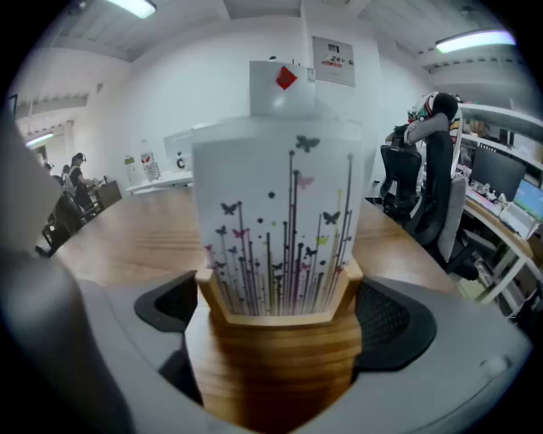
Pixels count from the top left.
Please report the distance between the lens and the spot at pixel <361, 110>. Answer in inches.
41.3 inches
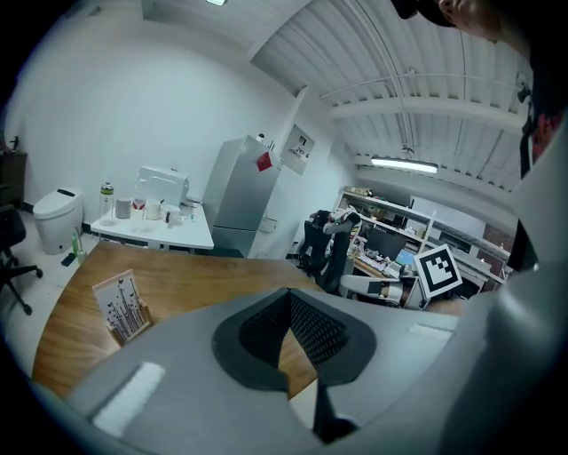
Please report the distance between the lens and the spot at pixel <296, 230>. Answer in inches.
94.8 inches
